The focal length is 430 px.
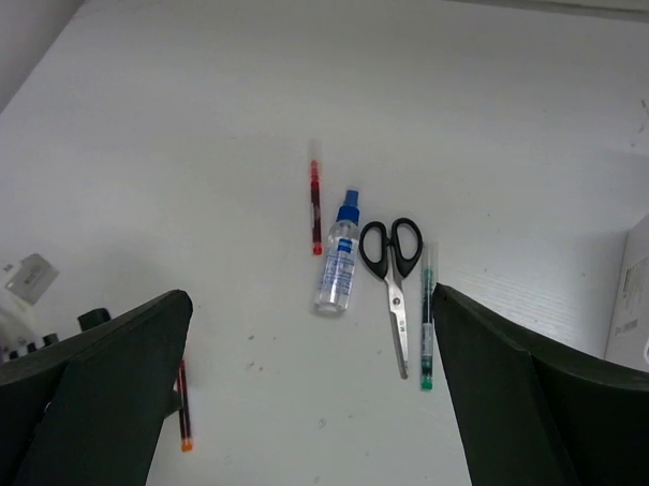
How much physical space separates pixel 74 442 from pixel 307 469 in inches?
13.21

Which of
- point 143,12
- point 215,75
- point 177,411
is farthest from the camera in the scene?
point 143,12

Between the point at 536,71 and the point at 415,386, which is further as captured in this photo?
the point at 536,71

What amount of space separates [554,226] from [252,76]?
0.410 m

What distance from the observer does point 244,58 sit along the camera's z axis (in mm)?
579

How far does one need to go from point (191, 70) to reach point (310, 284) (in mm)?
365

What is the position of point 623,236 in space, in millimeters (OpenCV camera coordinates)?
(283, -6, 396)

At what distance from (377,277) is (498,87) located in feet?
0.872

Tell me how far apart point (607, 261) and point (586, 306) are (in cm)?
5.0

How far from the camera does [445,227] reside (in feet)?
1.419

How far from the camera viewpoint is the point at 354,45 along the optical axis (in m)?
0.550

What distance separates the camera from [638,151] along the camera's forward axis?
42.4cm

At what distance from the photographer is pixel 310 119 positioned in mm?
517

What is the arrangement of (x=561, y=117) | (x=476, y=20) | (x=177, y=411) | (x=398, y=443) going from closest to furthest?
(x=398, y=443), (x=177, y=411), (x=561, y=117), (x=476, y=20)

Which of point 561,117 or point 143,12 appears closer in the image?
point 561,117

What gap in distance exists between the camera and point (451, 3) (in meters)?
0.546

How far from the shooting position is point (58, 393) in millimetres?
76

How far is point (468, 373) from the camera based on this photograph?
11.4 centimetres

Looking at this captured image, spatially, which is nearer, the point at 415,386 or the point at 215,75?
the point at 415,386

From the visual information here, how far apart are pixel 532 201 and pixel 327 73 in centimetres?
29.3

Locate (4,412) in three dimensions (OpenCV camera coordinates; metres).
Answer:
(-0.049, 0.026, 0.064)

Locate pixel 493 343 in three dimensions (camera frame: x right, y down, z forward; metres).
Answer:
(0.039, 0.023, 0.096)

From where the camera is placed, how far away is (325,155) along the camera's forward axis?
493 millimetres
